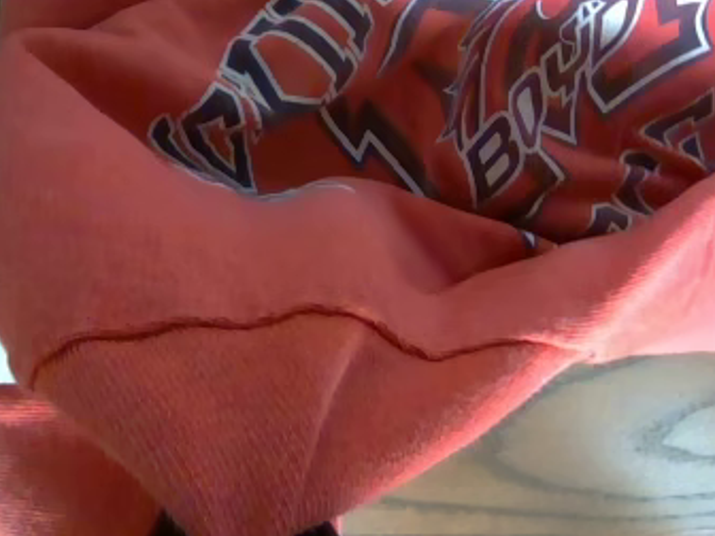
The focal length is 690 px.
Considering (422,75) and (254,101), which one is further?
(422,75)

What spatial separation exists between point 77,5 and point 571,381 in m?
0.249

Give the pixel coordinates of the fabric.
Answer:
(258, 386)

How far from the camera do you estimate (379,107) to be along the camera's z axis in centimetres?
21.7

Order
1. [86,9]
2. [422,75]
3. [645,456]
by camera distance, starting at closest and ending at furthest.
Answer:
[86,9], [422,75], [645,456]

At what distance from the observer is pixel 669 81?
27.1 cm

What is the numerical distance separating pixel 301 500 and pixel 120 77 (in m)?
0.125

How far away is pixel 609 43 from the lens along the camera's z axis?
0.255 metres

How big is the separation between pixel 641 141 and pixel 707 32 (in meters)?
0.046

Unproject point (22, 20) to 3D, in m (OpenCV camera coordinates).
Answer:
(-0.086, -0.064, 0.166)

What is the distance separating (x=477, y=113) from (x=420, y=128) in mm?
22

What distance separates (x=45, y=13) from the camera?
0.546ft

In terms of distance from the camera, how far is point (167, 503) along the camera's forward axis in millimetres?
77

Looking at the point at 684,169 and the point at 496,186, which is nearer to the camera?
the point at 496,186

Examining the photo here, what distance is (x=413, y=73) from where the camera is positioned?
0.221 metres

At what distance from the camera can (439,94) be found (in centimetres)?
22.8

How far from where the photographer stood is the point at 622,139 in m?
0.266

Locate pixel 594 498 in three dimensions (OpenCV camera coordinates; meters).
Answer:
(0.110, 0.109, 0.350)
